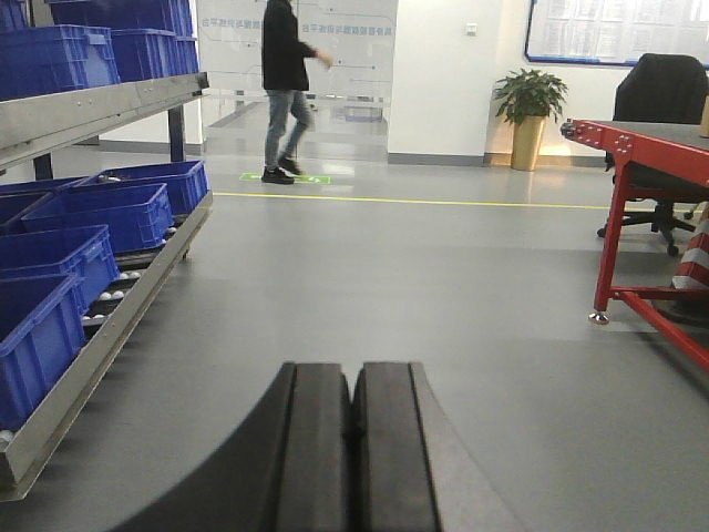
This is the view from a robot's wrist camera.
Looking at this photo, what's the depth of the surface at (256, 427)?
The surface at (256, 427) lies at roughly 0.09 m from the camera.

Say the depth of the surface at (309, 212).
From the lens, the surface at (309, 212) is about 3.62 m away.

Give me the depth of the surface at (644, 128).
The z-distance from the camera to the surface at (644, 128) is 2.32 m.

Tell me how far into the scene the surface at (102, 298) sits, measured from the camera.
Relative to the camera, the surface at (102, 298) sits at a depth of 1.51 m.

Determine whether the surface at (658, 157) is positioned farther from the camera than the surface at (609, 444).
yes

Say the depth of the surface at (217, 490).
In this image, the depth of the surface at (217, 490) is roughly 0.08 m.

